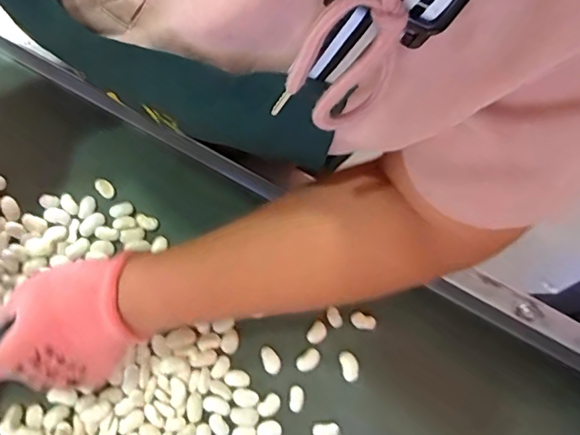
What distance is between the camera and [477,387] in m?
0.510

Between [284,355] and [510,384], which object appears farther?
[510,384]

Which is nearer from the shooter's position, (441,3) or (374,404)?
(441,3)

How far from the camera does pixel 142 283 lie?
0.327 metres

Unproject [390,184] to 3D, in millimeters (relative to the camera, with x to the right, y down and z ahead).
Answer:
(58, -23, 335)

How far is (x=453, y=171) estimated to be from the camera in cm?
26.7

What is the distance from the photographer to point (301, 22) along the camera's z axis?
0.208 metres

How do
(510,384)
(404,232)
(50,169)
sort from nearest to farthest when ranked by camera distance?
1. (404,232)
2. (50,169)
3. (510,384)

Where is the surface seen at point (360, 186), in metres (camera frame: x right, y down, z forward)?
(0.041, -0.022, 0.338)

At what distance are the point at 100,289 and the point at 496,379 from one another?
0.361 meters

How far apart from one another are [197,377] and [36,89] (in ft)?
0.948

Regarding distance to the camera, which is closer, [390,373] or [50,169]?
[50,169]

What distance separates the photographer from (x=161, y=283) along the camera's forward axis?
328 millimetres

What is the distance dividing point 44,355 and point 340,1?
0.286m

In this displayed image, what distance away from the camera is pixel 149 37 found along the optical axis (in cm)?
21.9

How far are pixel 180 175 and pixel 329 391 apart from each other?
22.1cm

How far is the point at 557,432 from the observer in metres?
0.516

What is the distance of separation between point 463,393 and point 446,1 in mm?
403

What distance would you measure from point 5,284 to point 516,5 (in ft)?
1.273

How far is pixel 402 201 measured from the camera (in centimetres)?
32.6

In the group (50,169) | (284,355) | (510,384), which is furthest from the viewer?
(510,384)

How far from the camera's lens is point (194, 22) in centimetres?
20.4

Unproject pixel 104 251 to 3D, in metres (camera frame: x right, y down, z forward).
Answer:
(-0.157, 0.029, 0.420)
